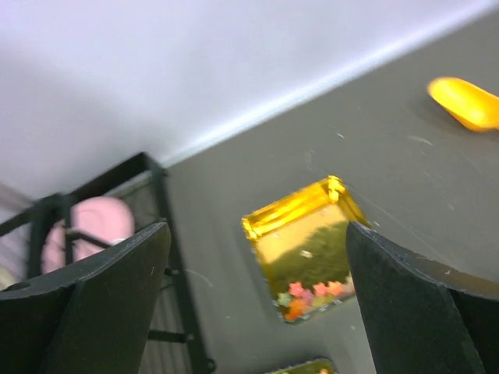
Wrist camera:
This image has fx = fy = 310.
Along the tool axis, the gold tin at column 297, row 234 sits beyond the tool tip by 0.183 meters.
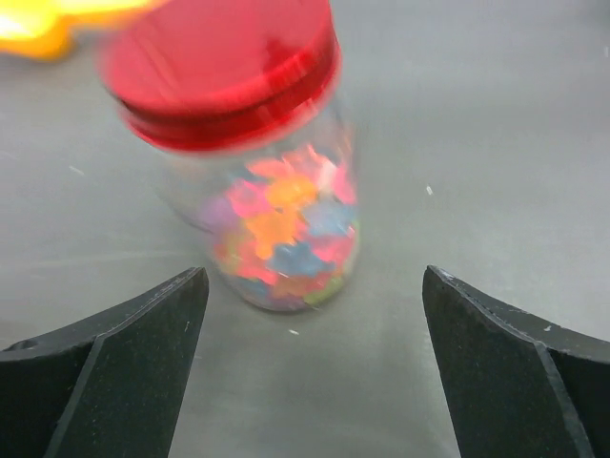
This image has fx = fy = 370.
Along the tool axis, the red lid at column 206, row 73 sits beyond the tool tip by 0.006 meters.
